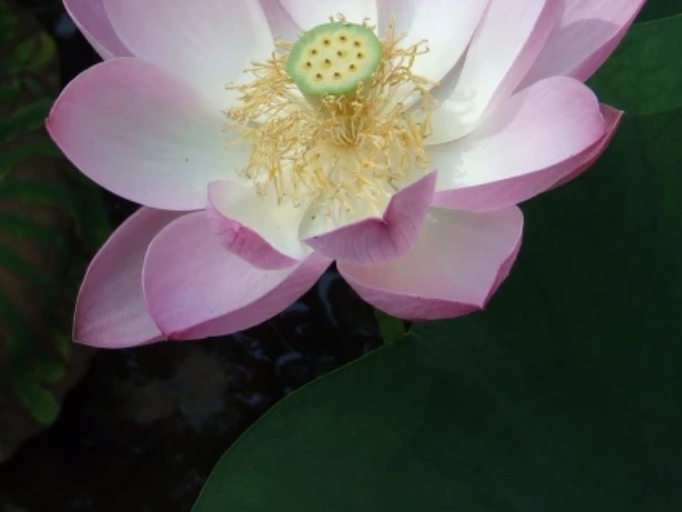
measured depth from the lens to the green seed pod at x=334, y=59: 60.3 centimetres
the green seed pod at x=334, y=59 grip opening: 3.3 centimetres
